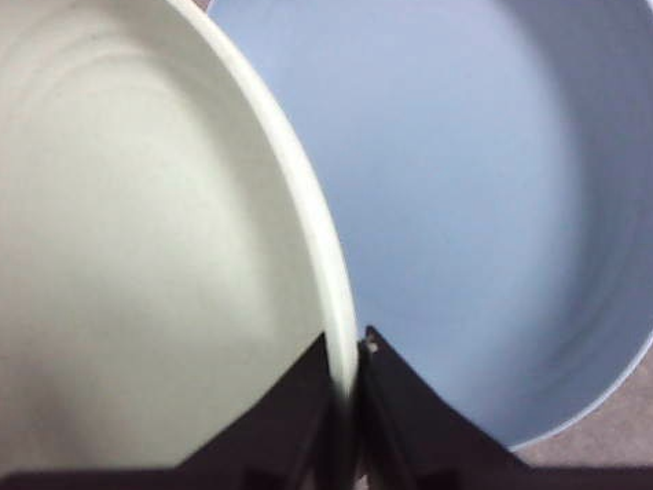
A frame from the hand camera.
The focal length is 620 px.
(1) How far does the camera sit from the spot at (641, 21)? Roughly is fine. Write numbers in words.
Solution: fifteen centimetres
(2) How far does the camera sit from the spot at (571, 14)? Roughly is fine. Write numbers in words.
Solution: eighteen centimetres
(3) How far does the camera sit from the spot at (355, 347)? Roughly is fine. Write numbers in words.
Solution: twelve centimetres
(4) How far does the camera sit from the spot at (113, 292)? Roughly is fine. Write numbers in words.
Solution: eighteen centimetres
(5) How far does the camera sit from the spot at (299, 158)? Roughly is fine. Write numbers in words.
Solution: eleven centimetres
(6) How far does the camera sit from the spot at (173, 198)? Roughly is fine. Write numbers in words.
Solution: sixteen centimetres
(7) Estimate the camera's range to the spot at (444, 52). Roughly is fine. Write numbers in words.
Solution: twenty-two centimetres
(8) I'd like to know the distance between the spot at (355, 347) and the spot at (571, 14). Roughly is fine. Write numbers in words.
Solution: twelve centimetres
